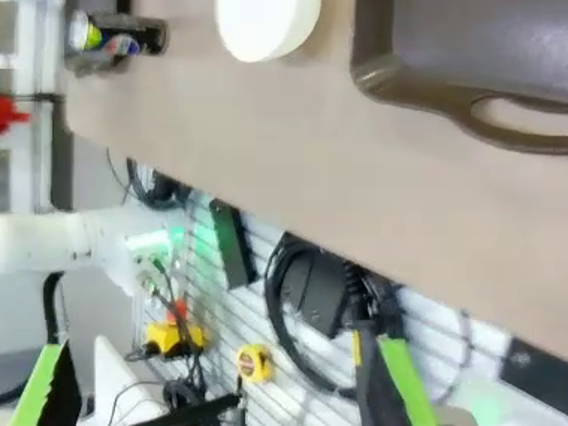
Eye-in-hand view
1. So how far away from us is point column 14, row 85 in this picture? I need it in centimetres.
Approx. 361.8 centimetres
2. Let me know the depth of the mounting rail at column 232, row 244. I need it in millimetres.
Approx. 818 millimetres
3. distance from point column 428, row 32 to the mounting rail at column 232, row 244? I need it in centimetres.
Approx. 52.2 centimetres
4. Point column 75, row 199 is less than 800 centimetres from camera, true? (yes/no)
Yes
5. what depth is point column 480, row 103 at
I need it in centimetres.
Approx. 32.8 centimetres
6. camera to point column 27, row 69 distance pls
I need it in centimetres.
Approx. 363.8 centimetres
